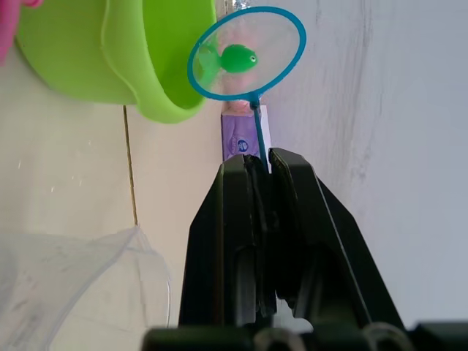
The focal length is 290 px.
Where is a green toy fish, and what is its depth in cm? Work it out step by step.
Position in the image: (238, 58)
Opposite edges: (223, 52), (252, 67)
Span in the image = √((252 - 223)² + (67 - 52)²) = 33 px
Physical span ≈ 1.9 cm
Distance from the camera = focal length × physical span / span in the image = 290 × 1.9 / 33 = 16.7 cm
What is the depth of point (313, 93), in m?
0.58
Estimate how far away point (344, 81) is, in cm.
56.0
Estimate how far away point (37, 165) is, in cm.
17.7
